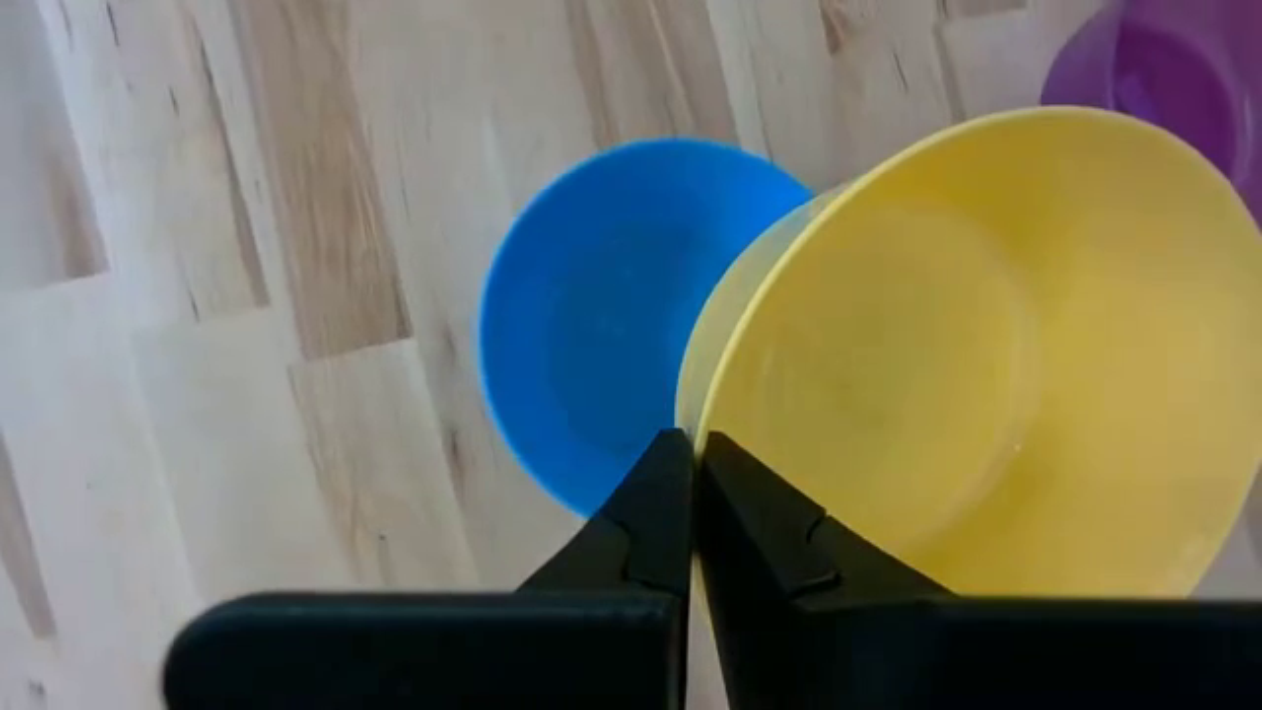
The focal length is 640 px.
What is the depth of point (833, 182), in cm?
24.5
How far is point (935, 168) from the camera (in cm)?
12.5
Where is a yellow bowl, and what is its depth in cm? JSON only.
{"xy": [947, 375], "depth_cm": 15.4}
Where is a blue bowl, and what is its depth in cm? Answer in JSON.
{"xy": [584, 326], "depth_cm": 22.9}
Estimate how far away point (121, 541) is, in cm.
21.1
